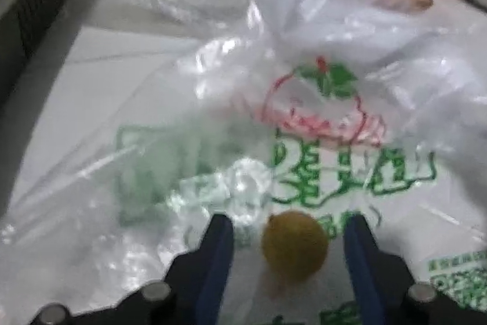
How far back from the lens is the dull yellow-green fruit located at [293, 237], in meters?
About 0.124 metres.
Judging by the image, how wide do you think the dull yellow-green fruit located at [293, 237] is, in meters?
About 0.024 metres.
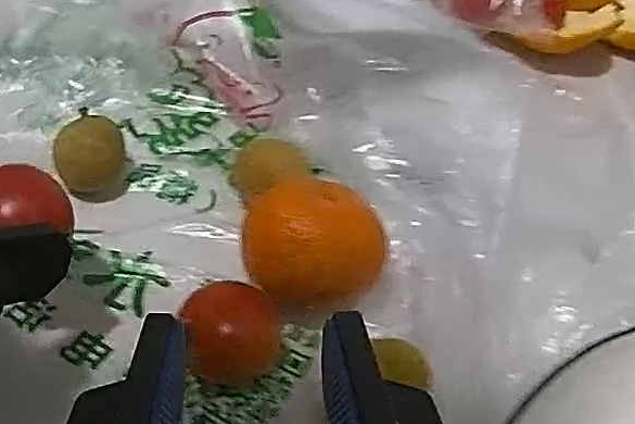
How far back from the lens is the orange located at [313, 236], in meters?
About 0.172 metres.
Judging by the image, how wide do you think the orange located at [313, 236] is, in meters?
About 0.039 metres.
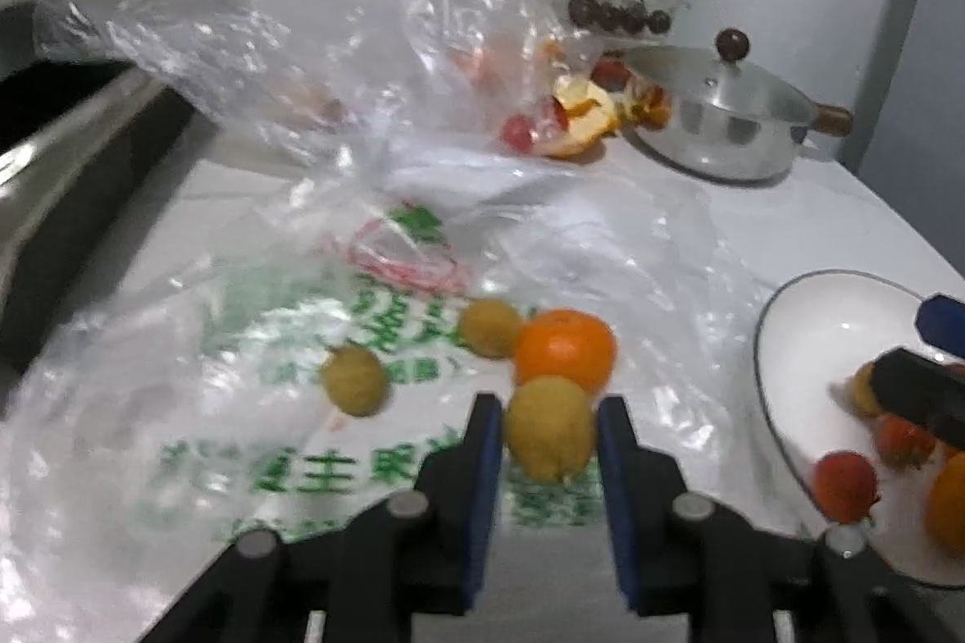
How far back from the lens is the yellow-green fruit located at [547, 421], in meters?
About 0.111 metres.
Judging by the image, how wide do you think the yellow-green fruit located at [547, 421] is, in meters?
About 0.021 metres.
